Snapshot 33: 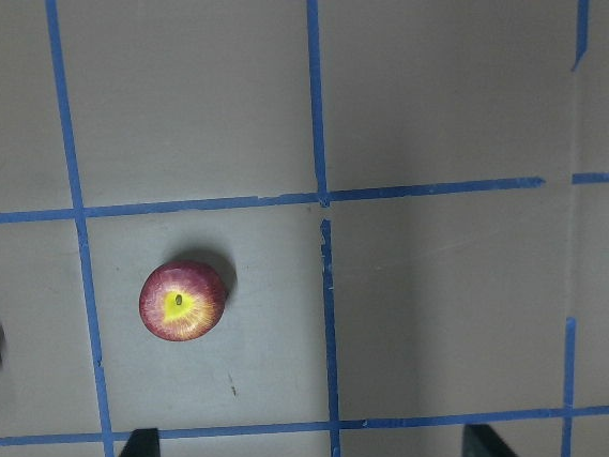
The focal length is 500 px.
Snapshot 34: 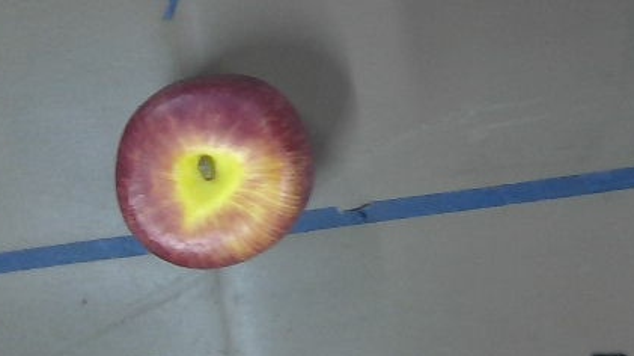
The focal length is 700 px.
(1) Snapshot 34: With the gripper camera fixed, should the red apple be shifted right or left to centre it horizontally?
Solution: Right
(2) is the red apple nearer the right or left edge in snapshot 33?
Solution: Left
